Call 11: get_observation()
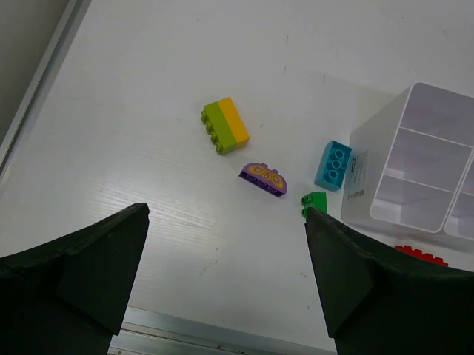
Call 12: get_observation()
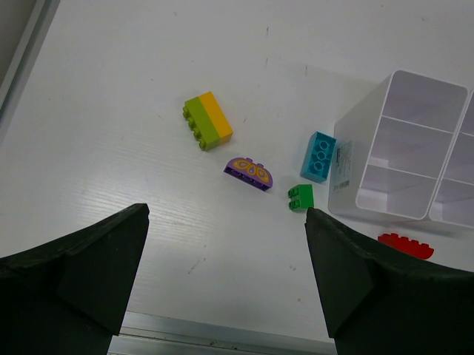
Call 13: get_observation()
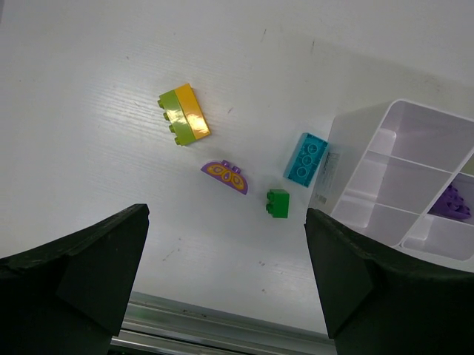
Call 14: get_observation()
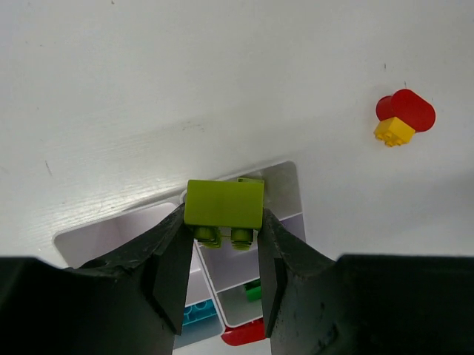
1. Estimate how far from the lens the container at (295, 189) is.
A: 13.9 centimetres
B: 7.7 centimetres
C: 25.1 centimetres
C
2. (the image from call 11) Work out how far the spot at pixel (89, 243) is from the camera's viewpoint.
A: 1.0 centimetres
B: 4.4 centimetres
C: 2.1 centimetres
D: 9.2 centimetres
D
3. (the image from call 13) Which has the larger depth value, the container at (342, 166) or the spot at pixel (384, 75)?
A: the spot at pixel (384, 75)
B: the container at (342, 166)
A
